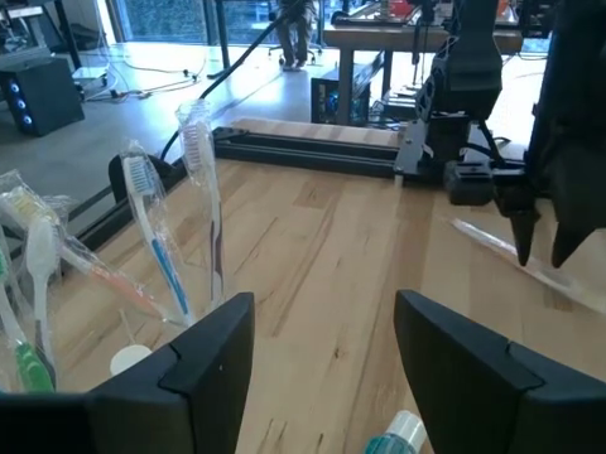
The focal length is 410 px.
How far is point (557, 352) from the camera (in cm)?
32.9
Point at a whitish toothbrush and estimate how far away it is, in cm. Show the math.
Location: (43, 238)
Endpoints: (42, 217), (42, 360)
Size in the image = 360 - 217 = 143 px
Physical size ≈ 7.5 cm
Depth = focal length * physical size / size in the image = 410 * 7.5 / 143 = 21.5 cm
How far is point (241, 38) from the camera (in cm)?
464.6
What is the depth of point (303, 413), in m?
0.295
